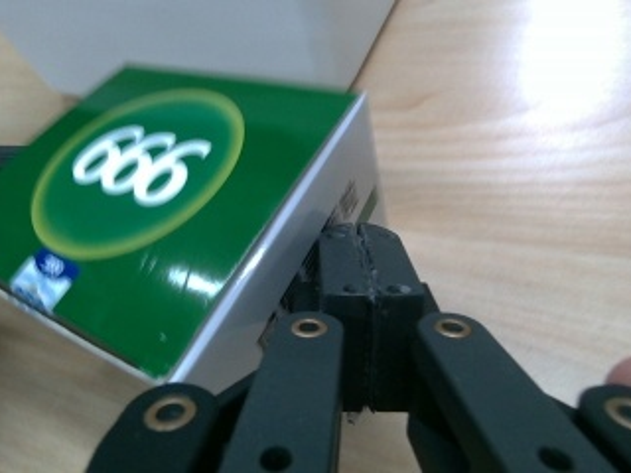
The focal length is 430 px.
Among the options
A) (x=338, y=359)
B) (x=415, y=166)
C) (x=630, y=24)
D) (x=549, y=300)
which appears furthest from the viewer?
(x=630, y=24)

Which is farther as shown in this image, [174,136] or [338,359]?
[174,136]

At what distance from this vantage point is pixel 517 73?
0.207m

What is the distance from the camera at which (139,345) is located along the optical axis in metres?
0.076

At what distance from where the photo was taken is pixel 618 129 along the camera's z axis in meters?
0.172

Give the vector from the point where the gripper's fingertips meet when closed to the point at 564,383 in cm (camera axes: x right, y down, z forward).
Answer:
(6.1, 3.6, 0.9)

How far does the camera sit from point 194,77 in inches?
4.81

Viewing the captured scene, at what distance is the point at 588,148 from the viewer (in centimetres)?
17.0

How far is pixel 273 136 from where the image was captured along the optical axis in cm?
9.8

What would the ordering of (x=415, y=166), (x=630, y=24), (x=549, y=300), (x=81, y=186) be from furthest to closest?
(x=630, y=24), (x=415, y=166), (x=549, y=300), (x=81, y=186)

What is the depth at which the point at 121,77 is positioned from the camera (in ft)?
0.434

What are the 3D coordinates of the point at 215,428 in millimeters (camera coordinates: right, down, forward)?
(-13, 25, 55)

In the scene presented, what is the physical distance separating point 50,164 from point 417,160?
137 millimetres

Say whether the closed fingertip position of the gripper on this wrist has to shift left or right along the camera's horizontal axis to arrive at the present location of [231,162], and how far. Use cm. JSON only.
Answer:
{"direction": "left", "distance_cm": 2.9}

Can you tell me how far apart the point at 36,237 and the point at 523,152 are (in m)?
0.173

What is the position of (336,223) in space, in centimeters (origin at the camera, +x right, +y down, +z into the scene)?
(0.5, -0.3, 9.6)

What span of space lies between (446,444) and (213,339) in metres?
0.041

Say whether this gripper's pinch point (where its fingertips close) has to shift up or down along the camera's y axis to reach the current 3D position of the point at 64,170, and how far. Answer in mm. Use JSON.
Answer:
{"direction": "up", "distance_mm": 23}

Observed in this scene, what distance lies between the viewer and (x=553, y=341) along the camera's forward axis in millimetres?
129

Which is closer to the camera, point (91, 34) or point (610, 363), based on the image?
point (610, 363)

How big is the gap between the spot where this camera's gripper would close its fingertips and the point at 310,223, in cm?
3.2

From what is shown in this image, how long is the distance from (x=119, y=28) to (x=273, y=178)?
0.601 feet

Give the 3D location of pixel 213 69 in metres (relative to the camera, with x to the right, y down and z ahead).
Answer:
(-0.052, -0.086, 0.220)

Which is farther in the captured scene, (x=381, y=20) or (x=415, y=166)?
(x=381, y=20)

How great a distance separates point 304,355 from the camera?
0.207ft

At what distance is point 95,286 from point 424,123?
16.3 centimetres
